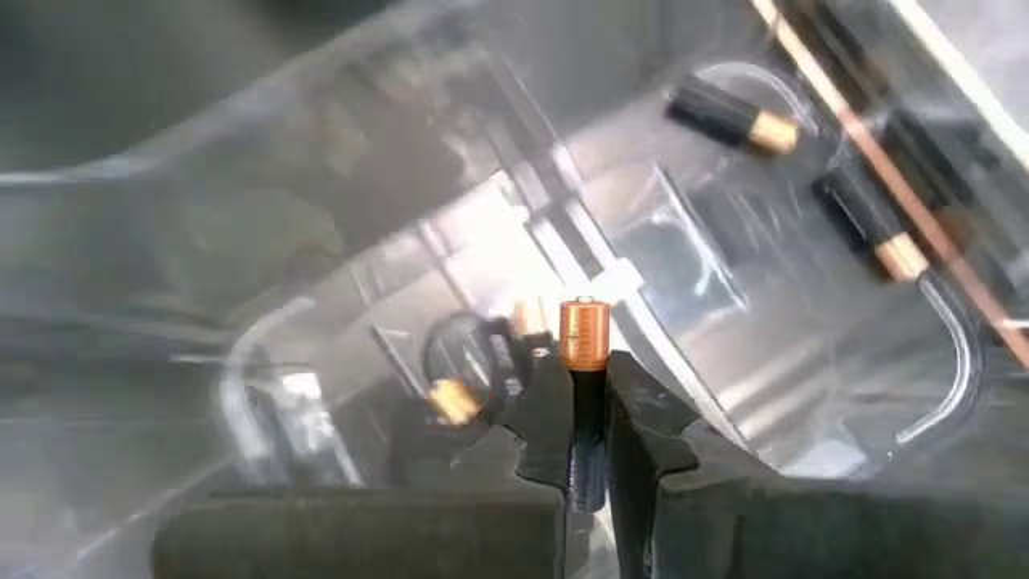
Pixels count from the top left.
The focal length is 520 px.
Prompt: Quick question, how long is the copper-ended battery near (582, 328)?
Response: 0.014 m

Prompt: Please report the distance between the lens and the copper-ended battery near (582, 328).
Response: 0.099 m

